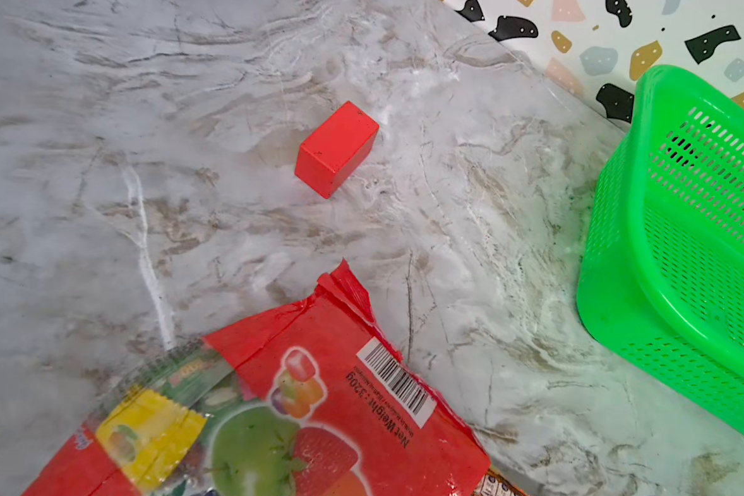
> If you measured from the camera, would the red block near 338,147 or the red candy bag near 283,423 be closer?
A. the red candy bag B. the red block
A. the red candy bag
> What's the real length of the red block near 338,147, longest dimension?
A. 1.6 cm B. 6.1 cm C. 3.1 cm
B. 6.1 cm
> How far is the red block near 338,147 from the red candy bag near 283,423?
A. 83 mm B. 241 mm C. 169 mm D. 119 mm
C. 169 mm
